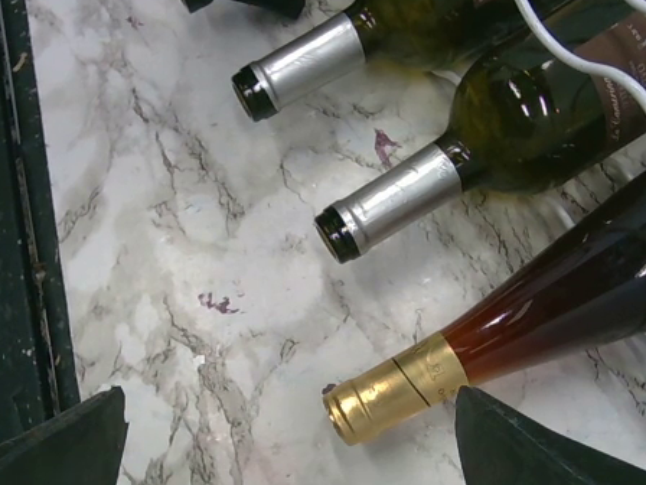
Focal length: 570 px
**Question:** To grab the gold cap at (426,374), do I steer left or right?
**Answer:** Pretty sure it's right.

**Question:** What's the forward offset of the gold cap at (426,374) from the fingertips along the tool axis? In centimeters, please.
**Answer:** 6.4 cm.

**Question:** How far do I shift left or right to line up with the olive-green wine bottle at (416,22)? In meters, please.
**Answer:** Close to 0.061 m to the right.

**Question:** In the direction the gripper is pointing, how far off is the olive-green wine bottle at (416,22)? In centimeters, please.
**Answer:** Roughly 22.2 cm ahead of the tips.

